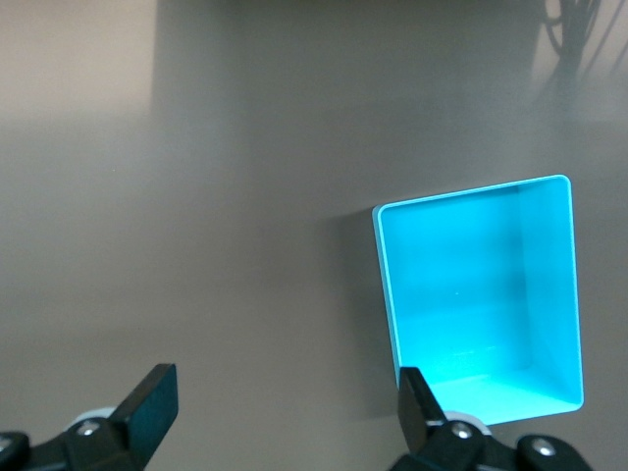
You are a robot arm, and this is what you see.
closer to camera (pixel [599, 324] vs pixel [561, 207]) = pixel [561, 207]
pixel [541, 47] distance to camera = 52 centimeters
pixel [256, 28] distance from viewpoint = 51 centimeters
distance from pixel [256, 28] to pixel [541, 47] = 39 centimeters
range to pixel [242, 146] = 52 centimeters
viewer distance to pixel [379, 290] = 55 centimeters
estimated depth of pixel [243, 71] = 51 centimeters
